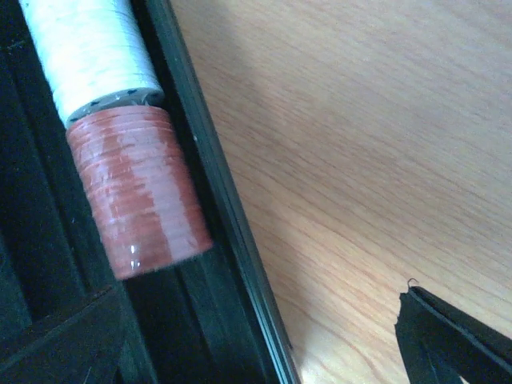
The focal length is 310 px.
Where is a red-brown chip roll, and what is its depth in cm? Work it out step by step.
Pixel: (129, 159)
Edges: (111, 109), (166, 266)
Span in pixels = sqrt((166 - 111)**2 + (266 - 109)**2) = 166 px
Real span ~ 5.6 cm
Depth = focal length * real span / span in pixels = 310 * 5.6 / 166 = 10.5 cm
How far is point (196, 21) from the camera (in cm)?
14.3
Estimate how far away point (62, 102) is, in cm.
10.7
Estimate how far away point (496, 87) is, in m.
0.133
